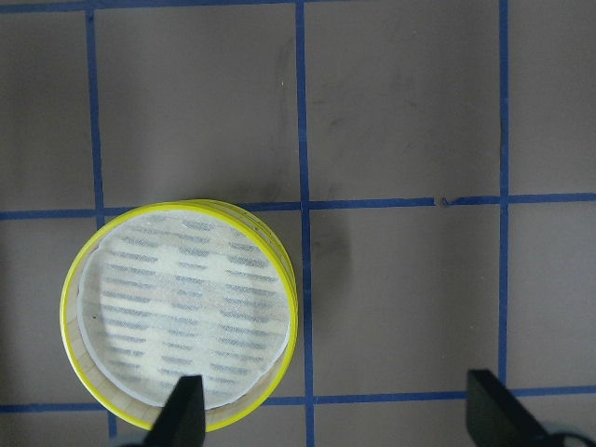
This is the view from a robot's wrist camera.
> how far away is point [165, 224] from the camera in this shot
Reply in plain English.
In camera coordinates, point [165, 224] has a depth of 16.8 in.
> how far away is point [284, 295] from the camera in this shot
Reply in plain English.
In camera coordinates, point [284, 295] has a depth of 17.0 in.
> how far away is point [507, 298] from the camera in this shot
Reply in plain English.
In camera coordinates, point [507, 298] has a depth of 20.7 in.
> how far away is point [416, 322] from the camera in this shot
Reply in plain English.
In camera coordinates, point [416, 322] has a depth of 20.8 in.
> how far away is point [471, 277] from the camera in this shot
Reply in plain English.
In camera coordinates, point [471, 277] has a depth of 20.6 in.
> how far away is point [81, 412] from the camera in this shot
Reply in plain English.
In camera coordinates, point [81, 412] has a depth of 21.0 in.
